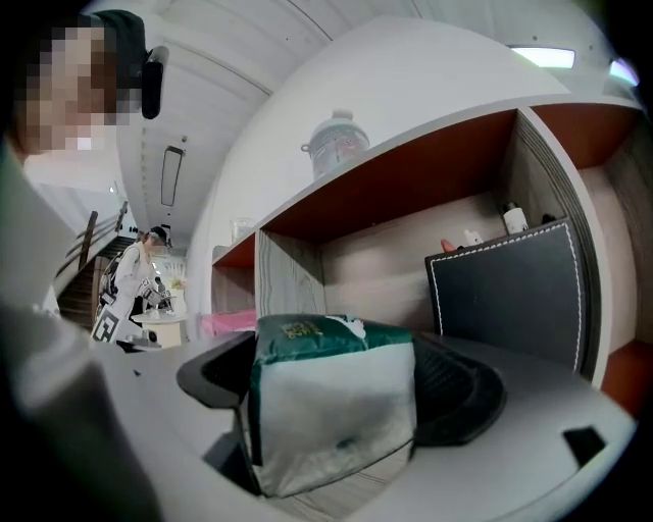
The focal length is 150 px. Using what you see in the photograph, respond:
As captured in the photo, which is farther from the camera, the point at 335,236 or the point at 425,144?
the point at 335,236

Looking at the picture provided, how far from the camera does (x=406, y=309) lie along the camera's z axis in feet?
0.656

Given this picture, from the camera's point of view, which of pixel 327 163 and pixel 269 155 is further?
pixel 269 155

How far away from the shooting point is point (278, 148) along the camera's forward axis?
1.711 ft

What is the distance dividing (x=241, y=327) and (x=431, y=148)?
0.291 metres

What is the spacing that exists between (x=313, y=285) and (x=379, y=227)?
0.149 metres

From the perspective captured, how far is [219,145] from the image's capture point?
135.3 centimetres

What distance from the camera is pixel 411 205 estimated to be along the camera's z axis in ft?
0.597

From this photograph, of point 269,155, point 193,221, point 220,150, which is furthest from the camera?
point 193,221

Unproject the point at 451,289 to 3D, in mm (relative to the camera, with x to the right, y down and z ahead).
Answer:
(71, 16, 76)

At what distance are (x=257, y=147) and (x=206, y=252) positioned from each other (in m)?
0.988

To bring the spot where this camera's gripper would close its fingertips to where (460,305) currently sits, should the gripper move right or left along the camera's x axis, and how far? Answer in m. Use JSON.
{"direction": "right", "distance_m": 0.082}

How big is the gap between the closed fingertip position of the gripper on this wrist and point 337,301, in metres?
0.169

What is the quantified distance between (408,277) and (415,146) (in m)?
0.162

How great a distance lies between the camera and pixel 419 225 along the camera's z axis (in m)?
0.197

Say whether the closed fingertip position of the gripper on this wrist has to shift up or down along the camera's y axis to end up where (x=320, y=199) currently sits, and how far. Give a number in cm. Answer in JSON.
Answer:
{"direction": "up", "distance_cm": 12.1}

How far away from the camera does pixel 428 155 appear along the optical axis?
10.1 cm

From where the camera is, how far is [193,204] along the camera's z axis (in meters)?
2.216

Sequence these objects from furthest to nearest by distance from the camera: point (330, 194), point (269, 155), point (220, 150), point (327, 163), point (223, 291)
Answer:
point (220, 150) → point (269, 155) → point (223, 291) → point (327, 163) → point (330, 194)

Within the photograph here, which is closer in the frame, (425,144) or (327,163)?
(425,144)

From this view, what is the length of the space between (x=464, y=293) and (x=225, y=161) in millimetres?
2156

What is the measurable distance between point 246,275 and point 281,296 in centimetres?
32.4

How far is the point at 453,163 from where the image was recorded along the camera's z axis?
105 mm

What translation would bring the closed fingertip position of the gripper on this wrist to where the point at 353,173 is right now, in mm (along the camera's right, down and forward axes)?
(29, -132, 20)

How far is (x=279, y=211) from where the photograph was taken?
0.183m

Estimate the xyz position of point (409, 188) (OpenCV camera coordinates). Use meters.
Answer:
(0.087, -0.080, 0.147)

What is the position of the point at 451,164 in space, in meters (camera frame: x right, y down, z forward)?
(0.114, -0.090, 0.107)
